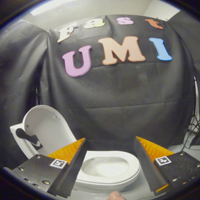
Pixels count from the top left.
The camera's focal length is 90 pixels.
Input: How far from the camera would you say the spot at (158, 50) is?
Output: 54 cm
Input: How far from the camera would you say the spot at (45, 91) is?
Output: 73 cm
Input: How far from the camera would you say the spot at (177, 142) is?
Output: 67 cm
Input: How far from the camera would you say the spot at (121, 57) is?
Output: 62 cm
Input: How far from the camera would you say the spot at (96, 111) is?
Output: 71 cm
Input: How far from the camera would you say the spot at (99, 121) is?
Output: 71 cm
